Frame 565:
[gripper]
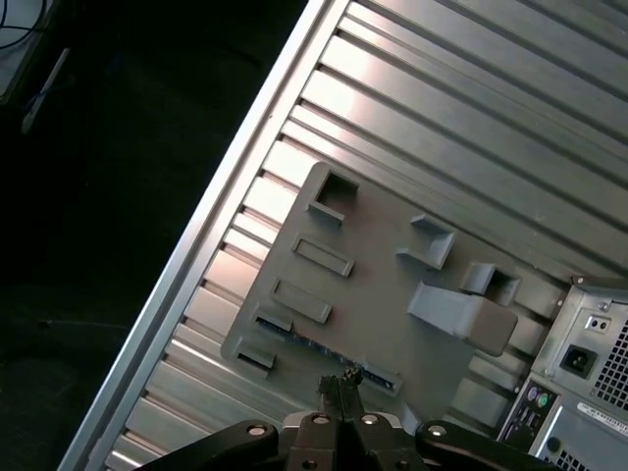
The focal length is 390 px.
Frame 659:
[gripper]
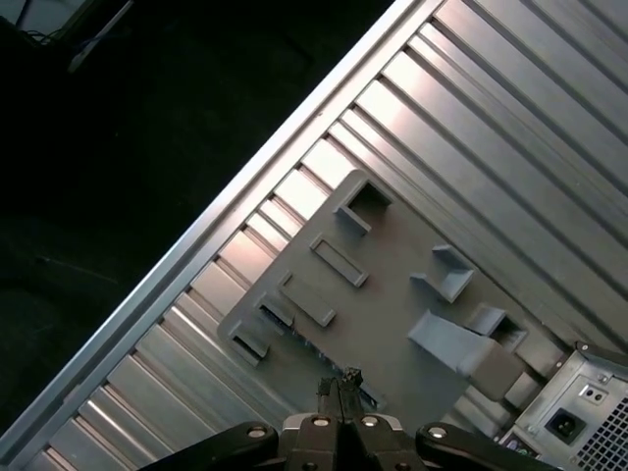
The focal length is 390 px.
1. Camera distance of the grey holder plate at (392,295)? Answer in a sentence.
In this image, the depth of the grey holder plate at (392,295) is roughly 36.8 cm.
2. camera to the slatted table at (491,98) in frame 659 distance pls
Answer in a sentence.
From the lens, the slatted table at (491,98) in frame 659 is about 38.4 cm away.
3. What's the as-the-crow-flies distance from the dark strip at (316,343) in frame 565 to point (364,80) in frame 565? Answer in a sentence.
The 3D distance between the dark strip at (316,343) in frame 565 and point (364,80) in frame 565 comes to 25.9 cm.
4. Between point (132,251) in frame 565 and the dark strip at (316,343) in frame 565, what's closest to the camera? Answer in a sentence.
In the comparison between point (132,251) in frame 565 and the dark strip at (316,343) in frame 565, the closer to the camera is the dark strip at (316,343) in frame 565.
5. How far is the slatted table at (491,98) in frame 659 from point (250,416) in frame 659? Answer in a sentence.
The distance separating the slatted table at (491,98) in frame 659 and point (250,416) in frame 659 is roughly 38.9 cm.
